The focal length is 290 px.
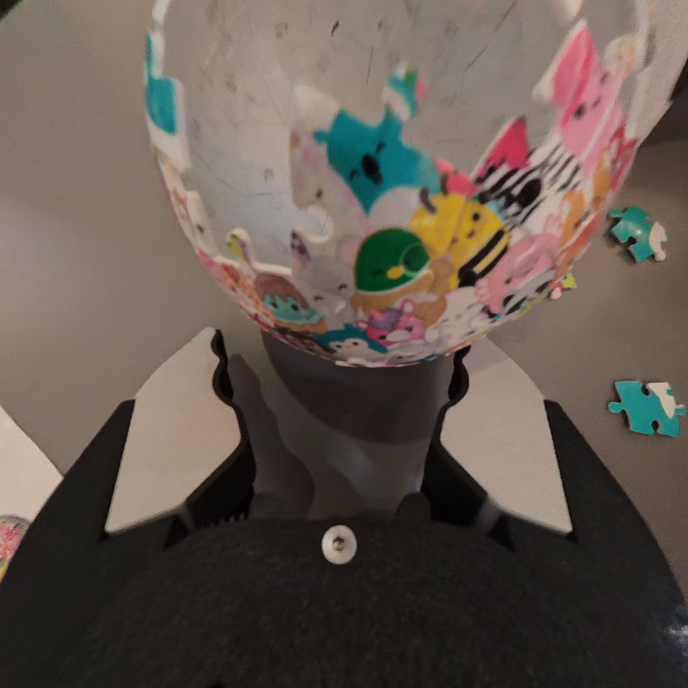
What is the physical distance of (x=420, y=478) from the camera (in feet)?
0.48

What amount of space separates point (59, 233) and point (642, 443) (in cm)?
34.0

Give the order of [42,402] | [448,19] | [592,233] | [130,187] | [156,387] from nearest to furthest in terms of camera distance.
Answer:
1. [448,19]
2. [592,233]
3. [156,387]
4. [42,402]
5. [130,187]

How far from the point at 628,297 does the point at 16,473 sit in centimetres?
33.7

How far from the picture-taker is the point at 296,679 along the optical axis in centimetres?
3.6

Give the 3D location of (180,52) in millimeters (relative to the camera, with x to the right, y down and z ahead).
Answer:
(-27, -47, 47)

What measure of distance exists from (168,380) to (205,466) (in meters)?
0.04

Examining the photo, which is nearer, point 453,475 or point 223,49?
point 223,49

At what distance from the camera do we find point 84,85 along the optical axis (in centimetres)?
18.5

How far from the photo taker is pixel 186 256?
6.51 inches

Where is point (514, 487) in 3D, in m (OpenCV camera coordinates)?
(0.036, 0.031, 0.062)

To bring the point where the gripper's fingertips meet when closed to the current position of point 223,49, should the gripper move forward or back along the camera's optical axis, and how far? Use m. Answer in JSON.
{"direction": "back", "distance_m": 0.099}

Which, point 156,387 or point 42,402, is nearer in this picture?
point 156,387

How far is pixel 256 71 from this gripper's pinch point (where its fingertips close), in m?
0.11

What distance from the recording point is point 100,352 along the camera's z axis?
6.06 inches

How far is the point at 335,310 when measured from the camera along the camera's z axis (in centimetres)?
6.0

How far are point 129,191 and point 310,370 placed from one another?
0.501ft

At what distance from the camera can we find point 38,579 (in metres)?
0.05

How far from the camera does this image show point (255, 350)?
0.16 m

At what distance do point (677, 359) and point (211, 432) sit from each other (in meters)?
0.24

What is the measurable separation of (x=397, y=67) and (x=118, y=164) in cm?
21.1

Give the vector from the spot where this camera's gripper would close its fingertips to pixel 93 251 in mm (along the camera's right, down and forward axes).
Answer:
(-141, -43, 21)

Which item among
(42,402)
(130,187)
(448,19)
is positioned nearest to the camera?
(448,19)

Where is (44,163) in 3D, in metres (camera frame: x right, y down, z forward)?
(-0.180, -0.108, 0.174)

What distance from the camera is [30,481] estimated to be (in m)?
0.14

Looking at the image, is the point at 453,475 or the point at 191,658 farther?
the point at 453,475

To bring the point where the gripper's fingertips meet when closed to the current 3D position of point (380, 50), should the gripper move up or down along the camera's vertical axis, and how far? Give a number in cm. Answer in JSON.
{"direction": "up", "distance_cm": 3.0}
